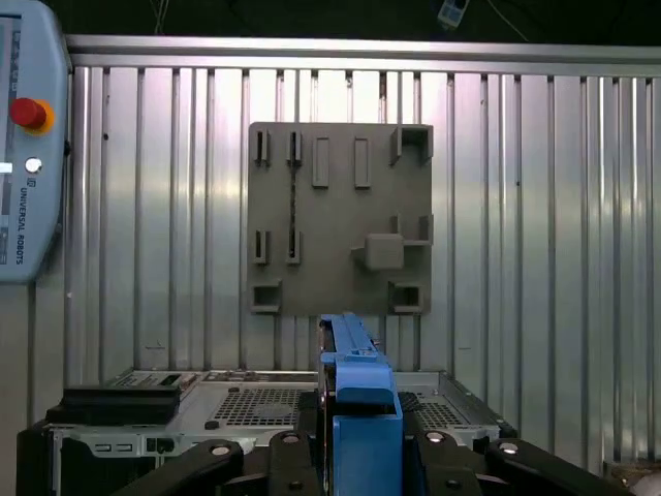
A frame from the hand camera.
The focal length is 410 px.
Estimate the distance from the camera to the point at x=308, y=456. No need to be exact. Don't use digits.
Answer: Ten centimetres
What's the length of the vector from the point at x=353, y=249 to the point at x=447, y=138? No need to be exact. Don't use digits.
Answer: Eighteen centimetres
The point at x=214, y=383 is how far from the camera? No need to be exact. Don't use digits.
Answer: Forty-one centimetres
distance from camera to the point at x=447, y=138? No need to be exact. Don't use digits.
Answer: Forty-eight centimetres
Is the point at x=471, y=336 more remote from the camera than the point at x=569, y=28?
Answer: No
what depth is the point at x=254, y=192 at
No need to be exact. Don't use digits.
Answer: Forty-six centimetres
